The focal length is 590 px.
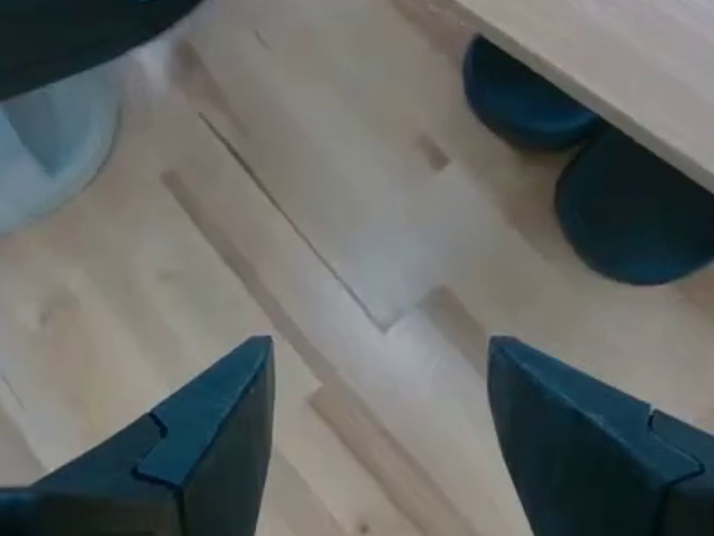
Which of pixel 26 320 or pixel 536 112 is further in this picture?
pixel 26 320

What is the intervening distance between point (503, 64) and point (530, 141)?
38mm

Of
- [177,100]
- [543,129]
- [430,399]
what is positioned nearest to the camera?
[543,129]

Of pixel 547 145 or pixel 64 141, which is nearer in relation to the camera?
pixel 547 145

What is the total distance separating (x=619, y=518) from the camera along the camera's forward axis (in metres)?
0.069

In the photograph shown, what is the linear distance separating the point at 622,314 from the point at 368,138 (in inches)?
6.18

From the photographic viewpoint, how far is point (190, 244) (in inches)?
13.40

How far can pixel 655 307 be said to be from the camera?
0.286 metres

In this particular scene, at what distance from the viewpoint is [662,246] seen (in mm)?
260

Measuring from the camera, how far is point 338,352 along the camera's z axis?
1.054 ft

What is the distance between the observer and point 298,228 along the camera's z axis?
12.83 inches

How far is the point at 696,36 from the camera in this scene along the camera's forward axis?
0.151m

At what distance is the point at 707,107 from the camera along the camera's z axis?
5.93 inches

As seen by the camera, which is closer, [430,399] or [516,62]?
[516,62]

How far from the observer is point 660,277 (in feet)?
0.859

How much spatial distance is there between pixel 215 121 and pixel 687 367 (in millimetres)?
279

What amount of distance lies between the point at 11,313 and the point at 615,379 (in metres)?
0.358

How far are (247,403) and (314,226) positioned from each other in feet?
0.811

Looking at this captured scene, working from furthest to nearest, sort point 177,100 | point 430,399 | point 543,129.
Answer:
point 177,100, point 430,399, point 543,129

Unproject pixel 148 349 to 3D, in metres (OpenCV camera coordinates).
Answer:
(-0.125, 0.048, 0.347)

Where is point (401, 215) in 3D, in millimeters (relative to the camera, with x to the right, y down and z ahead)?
(23, -28, 313)

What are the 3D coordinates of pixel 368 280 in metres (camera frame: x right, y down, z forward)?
(0.006, 0.007, 0.317)

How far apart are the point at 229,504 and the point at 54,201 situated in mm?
324
